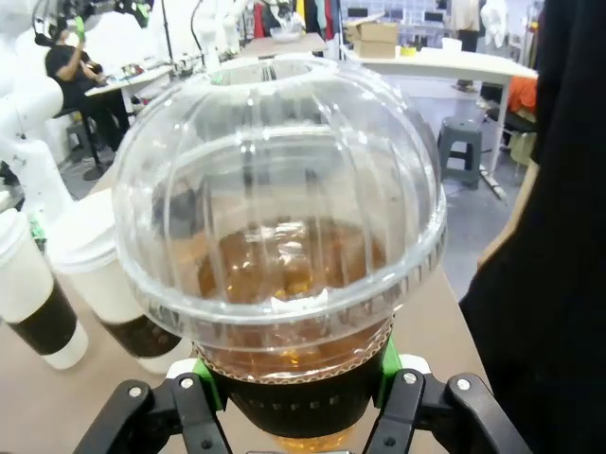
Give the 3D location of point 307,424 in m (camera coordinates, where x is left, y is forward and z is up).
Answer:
(-0.001, 0.110, -0.067)

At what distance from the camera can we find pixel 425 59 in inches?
61.94

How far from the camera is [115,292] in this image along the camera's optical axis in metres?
0.21

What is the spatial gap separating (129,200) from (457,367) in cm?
30.2

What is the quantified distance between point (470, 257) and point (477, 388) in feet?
5.88

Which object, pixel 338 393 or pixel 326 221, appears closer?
pixel 326 221

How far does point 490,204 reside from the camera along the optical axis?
6.679 ft

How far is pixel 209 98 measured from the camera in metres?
0.08

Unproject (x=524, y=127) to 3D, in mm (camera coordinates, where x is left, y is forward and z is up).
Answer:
(-1627, 2082, 800)

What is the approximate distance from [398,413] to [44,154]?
0.90 metres

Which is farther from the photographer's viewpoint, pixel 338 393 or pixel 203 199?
pixel 338 393

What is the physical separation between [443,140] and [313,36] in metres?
1.48

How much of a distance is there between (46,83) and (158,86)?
1930mm

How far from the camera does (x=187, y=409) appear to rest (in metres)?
0.08

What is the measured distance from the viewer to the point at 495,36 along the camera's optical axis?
118.49 inches

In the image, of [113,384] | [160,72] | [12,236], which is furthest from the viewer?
[160,72]

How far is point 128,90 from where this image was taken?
2.08 metres

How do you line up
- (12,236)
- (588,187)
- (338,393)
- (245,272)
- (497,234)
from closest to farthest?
1. (245,272)
2. (338,393)
3. (588,187)
4. (12,236)
5. (497,234)

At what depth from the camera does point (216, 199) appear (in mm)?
76

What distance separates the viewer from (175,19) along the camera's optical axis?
2.10 meters

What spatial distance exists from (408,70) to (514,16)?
3499 millimetres

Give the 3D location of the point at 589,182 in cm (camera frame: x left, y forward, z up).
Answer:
(-20.0, 17.9, 3.7)

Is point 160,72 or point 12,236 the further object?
point 160,72
